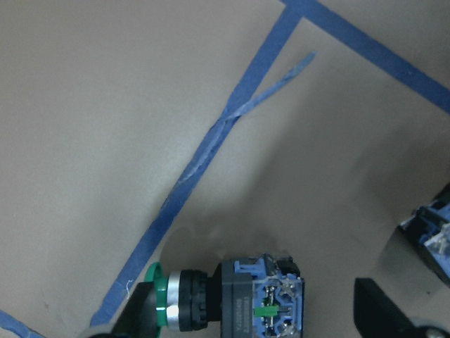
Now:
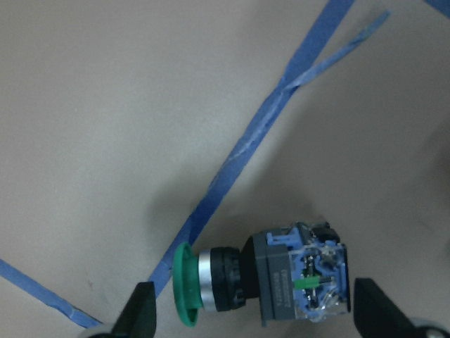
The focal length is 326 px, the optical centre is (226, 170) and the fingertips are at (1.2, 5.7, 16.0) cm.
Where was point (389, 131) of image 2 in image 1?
[321, 156]
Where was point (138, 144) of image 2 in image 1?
[93, 169]
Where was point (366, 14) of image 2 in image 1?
[295, 55]
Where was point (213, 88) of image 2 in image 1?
[163, 118]
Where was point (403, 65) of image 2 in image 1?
[329, 99]
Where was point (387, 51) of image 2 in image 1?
[315, 86]
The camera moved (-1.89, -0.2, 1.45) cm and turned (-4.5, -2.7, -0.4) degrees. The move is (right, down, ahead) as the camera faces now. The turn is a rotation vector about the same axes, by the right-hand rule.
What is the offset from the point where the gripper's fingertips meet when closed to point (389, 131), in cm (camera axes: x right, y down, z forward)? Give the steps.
In image 1: (321, 156)
Lens distortion: small
Corrected for the turn = (321, 156) rotated by (4.5, 2.7, 0.4) degrees = (339, 131)
Parallax in x = 339 − 389 = -50 px
Pixels from centre = 339 − 226 = 113 px
Depth = (focal length × move right − pixels from centre × move ahead) ÷ parallax = (326 × (-1.89) − 113 × 1.45) ÷ (-50) = (-616.14 − 163.85) ÷ (-50) = -779.99 ÷ (-50) = 15.6 cm
Right of the camera = (x − centre x) × depth ÷ focal length = (389 − 226) × 15.6 ÷ 326 = 7.8 cm
Down from the camera = (y − centre y) × depth ÷ focal length = (131 − 170) × 15.6 ÷ 326 = -1.9 cm
Offset = (right, down, depth) − fingertips = (7.8, -1.9, 15.6) − (1.2, 5.7, 16.0) = (6.6, -7.6, -0.4) cm
Would the fingertips close on that exact spot? no
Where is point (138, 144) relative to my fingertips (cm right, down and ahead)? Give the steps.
In image 1: (93, 169)
Lens distortion: small
Corrected for the turn = (93, 169) rotated by (4.5, 2.7, 0.4) degrees = (110, 143)
Parallax in x = 110 − 138 = -28 px
Pixels from centre = 110 − 226 = -116 px
Depth = (focal length × move right − pixels from centre × move ahead) ÷ parallax = (326 × (-1.89) − (-116) × 1.45) ÷ (-28) = (-616.14 − (-168.2)) ÷ (-28) = -447.94 ÷ (-28) = 16.0 cm
Right of the camera = (x − centre x) × depth ÷ focal length = (138 − 226) × 16.0 ÷ 326 = -4.3 cm
Down from the camera = (y − centre y) × depth ÷ focal length = (144 − 170) × 16.0 ÷ 326 = -1.3 cm
Offset = (right, down, depth) − fingertips = (-4.3, -1.3, 16.0) − (1.2, 5.7, 16.0) = (-5.5, -7.0, 0.0) cm
Would the fingertips close on that exact spot? no
